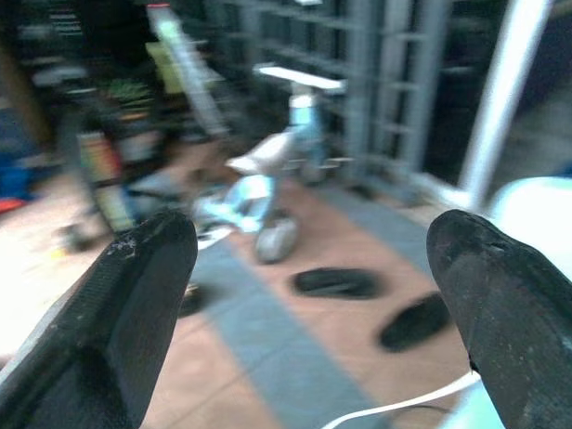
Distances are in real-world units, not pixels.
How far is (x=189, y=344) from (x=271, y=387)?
0.785 feet

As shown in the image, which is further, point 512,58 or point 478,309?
point 512,58

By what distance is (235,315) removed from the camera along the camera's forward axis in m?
1.01

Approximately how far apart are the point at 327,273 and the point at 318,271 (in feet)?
0.09

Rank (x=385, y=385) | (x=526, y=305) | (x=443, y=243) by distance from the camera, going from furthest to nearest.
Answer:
(x=385, y=385) → (x=443, y=243) → (x=526, y=305)

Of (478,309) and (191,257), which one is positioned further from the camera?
(191,257)

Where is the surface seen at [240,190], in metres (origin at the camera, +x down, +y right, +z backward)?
(-0.073, -0.140, -1.157)

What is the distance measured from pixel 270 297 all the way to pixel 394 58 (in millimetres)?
732

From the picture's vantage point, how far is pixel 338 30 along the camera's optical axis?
108.2cm

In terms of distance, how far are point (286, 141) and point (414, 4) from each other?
48.8 cm

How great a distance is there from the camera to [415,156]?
3.561 ft

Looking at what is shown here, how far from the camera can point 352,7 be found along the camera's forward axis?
3.252 feet

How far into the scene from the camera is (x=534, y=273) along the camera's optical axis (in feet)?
0.22

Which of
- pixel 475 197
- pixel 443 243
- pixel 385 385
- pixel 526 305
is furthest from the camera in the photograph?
pixel 475 197

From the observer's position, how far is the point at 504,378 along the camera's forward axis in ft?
0.23

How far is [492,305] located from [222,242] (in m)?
1.15

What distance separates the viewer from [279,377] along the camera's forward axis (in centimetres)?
88.4

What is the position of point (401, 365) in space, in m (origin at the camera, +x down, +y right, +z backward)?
(0.350, 0.267, -0.871)

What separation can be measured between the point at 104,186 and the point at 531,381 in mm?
1235

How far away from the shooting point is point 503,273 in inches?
2.78

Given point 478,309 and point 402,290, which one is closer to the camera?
point 478,309

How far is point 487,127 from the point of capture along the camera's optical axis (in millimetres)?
1017

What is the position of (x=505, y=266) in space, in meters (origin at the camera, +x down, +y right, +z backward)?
(0.010, 0.042, -0.071)
